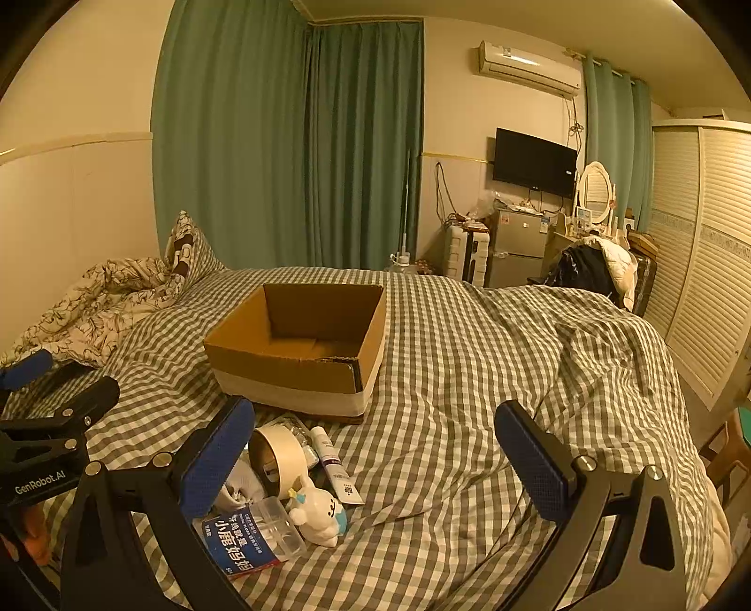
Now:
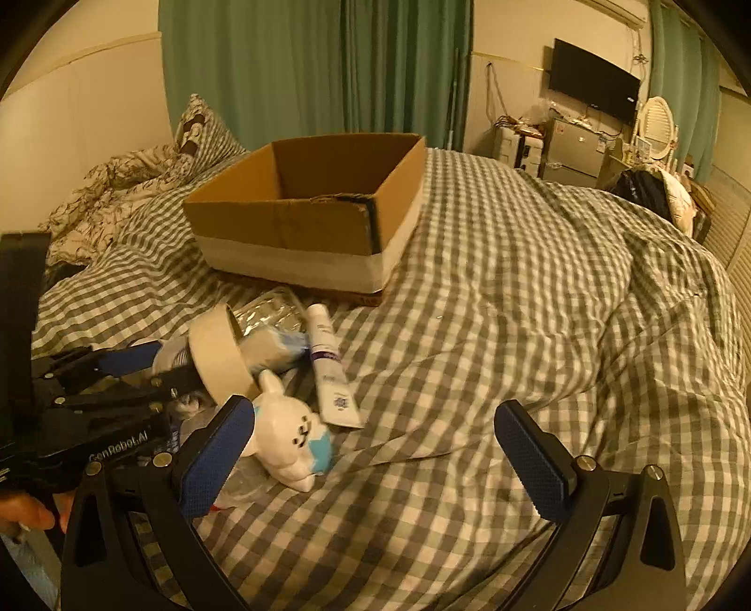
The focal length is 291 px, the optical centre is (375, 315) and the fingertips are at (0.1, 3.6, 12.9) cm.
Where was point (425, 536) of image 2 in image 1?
[415, 560]
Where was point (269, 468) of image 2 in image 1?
[308, 534]
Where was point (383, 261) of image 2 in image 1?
[363, 396]
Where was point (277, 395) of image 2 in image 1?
[312, 488]
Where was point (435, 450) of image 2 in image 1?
[413, 511]
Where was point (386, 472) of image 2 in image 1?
[383, 528]
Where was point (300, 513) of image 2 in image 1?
[333, 557]
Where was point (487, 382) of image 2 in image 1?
[442, 467]
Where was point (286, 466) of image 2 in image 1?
[323, 529]
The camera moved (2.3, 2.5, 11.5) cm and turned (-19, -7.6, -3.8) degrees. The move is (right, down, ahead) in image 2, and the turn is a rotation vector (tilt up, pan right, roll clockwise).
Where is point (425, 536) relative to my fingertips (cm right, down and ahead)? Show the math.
Match in image 1: (415, 560)
Lens distortion: too large to triangulate
Depth: about 12.3 cm
Right of the camera: about 2.7 cm
Down from the camera: about 12.0 cm
From the fingertips = (right, down, depth) - fingertips = (2.7, 12.0, 12.3) - (0.1, 3.6, 12.9) = (2.6, 8.4, -0.6) cm
Would the fingertips close on that exact spot? no
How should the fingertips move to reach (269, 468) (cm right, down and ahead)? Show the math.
Match in image 1: (308, 534)
Lens distortion: too large to triangulate
Depth: about 14.3 cm
Right of the camera: about -6.1 cm
Down from the camera: about 8.8 cm
From the fingertips = (right, down, depth) - fingertips = (-6.1, 8.8, 14.3) - (0.1, 3.6, 12.9) = (-6.2, 5.2, 1.4) cm
Would the fingertips close on that exact spot? no
